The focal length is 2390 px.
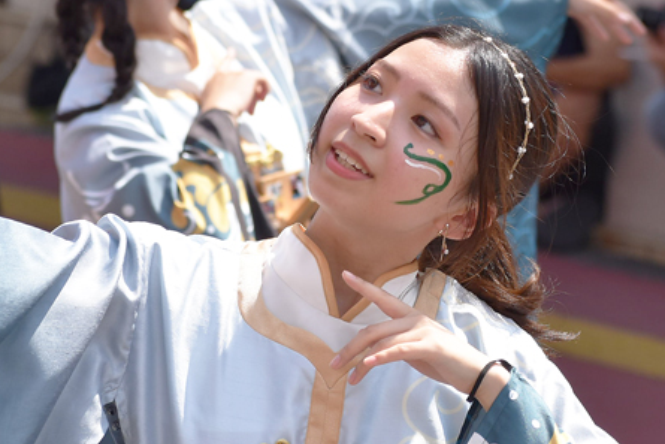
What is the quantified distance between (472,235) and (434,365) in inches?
16.8

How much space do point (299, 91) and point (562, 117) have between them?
1.64m

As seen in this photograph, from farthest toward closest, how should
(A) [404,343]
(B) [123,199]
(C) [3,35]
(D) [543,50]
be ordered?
(C) [3,35], (D) [543,50], (B) [123,199], (A) [404,343]

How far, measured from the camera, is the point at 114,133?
4.05 m

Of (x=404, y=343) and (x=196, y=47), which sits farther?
(x=196, y=47)

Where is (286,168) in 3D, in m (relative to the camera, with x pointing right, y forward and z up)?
(-0.08, 4.18, 0.09)

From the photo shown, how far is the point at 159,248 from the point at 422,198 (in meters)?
0.33

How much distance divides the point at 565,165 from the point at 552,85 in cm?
24

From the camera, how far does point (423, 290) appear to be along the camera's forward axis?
2859mm

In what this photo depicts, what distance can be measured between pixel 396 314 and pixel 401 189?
157mm

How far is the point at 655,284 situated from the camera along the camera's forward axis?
1000 cm

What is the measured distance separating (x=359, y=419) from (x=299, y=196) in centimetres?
153

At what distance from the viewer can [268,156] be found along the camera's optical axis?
4.13 m

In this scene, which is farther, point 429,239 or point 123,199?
point 123,199

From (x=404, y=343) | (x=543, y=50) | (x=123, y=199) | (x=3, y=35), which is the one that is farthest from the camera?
(x=3, y=35)

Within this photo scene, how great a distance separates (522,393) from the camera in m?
2.52

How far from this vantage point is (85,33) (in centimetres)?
443

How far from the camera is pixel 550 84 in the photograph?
326 cm

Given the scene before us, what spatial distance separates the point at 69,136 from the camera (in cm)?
417

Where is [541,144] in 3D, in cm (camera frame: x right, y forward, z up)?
(25, 284, 9)

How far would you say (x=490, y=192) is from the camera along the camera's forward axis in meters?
2.74

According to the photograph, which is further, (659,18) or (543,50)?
(659,18)

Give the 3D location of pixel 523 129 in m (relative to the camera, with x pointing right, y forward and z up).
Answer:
(0.22, 2.74, 0.11)
